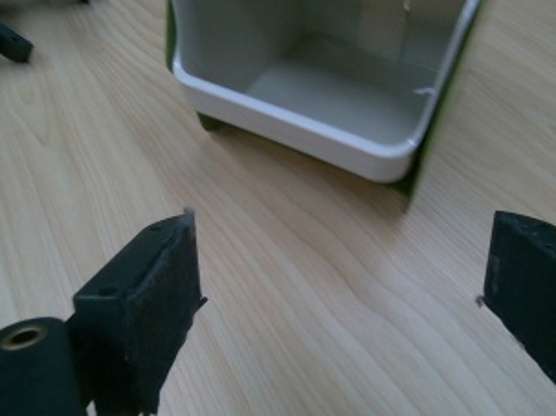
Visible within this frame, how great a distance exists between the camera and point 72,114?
11.63 inches

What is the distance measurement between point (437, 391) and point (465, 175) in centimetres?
13.4

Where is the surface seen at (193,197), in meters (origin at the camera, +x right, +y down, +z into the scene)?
(-0.051, -0.007, 0.246)

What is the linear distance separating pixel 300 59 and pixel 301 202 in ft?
0.42

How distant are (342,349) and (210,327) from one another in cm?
6.5

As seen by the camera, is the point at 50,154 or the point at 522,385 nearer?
the point at 522,385

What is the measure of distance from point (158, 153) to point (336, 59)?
0.493ft

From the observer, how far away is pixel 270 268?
215 mm

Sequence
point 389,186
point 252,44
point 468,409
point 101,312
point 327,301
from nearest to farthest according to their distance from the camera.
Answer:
point 101,312 < point 468,409 < point 327,301 < point 389,186 < point 252,44

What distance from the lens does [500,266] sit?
0.281 feet

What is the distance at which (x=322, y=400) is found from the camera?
0.18 m

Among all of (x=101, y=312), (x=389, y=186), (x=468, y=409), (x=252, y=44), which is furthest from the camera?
(x=252, y=44)

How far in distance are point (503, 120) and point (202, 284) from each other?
0.23 metres

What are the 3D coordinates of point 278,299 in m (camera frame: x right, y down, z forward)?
(0.000, 0.047, 0.205)

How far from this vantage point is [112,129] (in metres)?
0.28

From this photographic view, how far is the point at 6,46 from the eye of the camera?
31.7 centimetres

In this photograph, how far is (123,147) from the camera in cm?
27.4

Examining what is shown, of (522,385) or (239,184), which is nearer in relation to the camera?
(522,385)

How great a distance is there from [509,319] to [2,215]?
0.27 meters

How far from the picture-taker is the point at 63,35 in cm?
35.6

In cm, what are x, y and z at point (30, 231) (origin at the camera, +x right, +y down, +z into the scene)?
(-14.1, 1.4, 23.8)

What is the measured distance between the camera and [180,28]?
21.2 centimetres

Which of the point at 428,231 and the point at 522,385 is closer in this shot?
the point at 522,385
